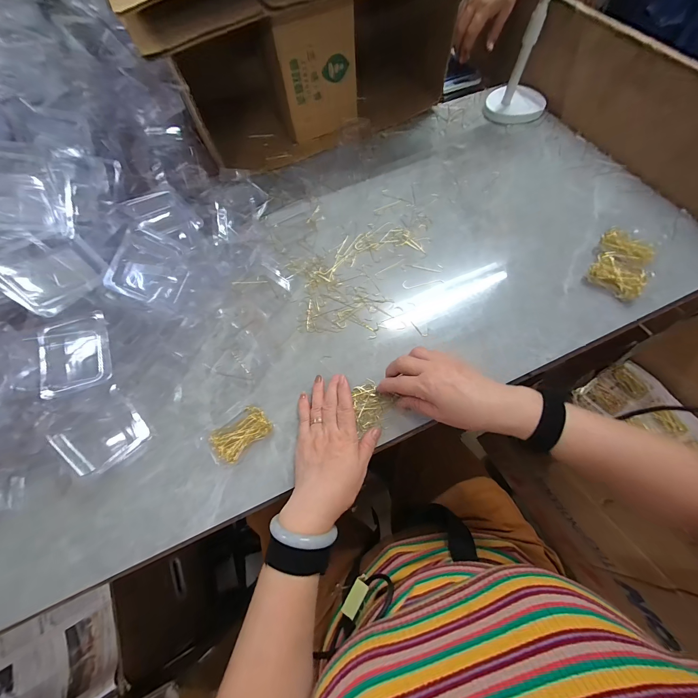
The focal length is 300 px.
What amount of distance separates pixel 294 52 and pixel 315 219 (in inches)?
11.32

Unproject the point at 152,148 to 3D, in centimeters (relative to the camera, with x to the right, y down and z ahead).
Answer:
(-33.5, -34.3, 51.5)

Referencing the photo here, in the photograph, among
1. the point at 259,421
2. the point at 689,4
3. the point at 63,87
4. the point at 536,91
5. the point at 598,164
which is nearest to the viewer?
the point at 259,421

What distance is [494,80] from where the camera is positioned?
76.3 cm

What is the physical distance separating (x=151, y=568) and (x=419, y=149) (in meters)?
1.138

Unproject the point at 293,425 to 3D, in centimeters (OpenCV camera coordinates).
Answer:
(-7.2, 9.9, 38.9)

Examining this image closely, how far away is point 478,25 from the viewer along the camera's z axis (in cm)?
63.6

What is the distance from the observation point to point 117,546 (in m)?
0.343

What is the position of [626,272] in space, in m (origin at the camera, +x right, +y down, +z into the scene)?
(0.413, -0.114, 0.449)

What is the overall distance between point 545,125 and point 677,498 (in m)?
0.746

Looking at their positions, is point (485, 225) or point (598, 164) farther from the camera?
point (598, 164)

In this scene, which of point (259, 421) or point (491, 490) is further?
point (491, 490)

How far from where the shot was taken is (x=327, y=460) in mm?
328

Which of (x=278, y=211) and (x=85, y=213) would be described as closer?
(x=85, y=213)

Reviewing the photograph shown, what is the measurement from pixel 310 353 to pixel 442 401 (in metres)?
0.195

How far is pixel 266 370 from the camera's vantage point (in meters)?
0.423

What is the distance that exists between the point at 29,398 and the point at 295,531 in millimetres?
355

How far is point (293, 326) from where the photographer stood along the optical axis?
45.1 centimetres

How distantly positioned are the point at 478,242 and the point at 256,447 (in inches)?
18.56

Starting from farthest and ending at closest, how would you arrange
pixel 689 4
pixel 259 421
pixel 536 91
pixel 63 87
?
1. pixel 689 4
2. pixel 536 91
3. pixel 63 87
4. pixel 259 421

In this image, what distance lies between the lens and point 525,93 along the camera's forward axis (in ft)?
2.221

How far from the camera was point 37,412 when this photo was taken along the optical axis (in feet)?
1.202

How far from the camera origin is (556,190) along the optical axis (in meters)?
0.562
